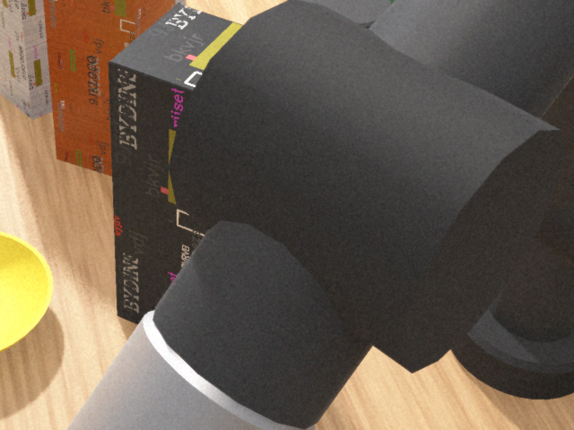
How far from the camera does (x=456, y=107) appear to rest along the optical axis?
0.25 m

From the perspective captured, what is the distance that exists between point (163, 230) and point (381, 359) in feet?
0.57

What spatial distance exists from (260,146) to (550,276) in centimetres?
35.9

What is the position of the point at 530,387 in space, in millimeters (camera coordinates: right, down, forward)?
(155, 110, 611)

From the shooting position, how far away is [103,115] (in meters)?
0.71

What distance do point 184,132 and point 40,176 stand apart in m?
0.49

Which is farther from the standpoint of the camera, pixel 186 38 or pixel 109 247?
pixel 109 247

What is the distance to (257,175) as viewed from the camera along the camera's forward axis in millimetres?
263

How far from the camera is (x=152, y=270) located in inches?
23.47

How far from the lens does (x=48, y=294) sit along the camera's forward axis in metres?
0.62

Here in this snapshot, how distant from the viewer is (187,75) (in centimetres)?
50.5

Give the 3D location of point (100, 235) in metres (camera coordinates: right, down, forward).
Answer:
(-0.136, 0.015, 0.699)

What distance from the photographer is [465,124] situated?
0.25 m

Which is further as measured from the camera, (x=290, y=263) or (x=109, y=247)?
(x=109, y=247)

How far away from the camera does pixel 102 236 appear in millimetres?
698

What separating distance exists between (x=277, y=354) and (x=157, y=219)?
31.1 cm

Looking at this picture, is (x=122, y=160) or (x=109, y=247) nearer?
(x=122, y=160)

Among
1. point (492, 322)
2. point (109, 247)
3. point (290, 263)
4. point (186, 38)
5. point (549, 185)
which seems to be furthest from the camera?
point (109, 247)

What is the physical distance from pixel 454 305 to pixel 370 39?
0.08 meters

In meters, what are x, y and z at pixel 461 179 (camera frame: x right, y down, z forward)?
(0.043, -0.009, 0.239)

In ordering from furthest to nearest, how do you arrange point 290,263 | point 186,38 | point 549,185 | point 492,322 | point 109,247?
point 109,247 > point 492,322 > point 186,38 > point 549,185 > point 290,263

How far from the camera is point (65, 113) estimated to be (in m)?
0.72

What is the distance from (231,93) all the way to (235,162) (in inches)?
0.77
